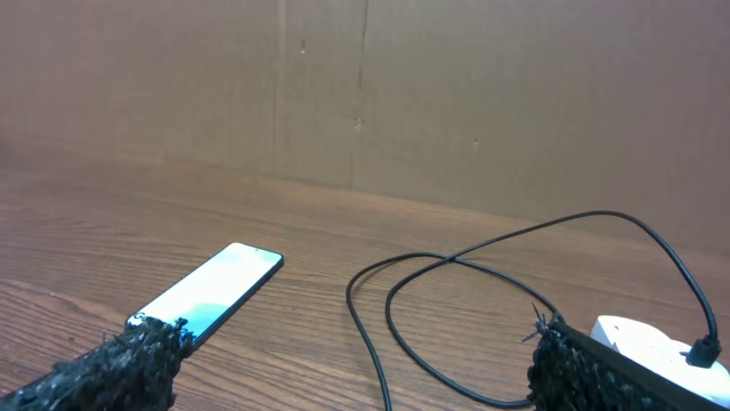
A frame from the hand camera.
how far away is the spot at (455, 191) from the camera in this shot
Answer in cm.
62.1 cm
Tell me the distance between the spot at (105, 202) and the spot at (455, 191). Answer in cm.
54.8 cm
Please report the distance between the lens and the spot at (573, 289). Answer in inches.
17.3 in
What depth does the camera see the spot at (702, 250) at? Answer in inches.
21.7 in
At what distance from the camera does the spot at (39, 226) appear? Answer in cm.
48.0 cm
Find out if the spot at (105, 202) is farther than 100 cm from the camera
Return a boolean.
false
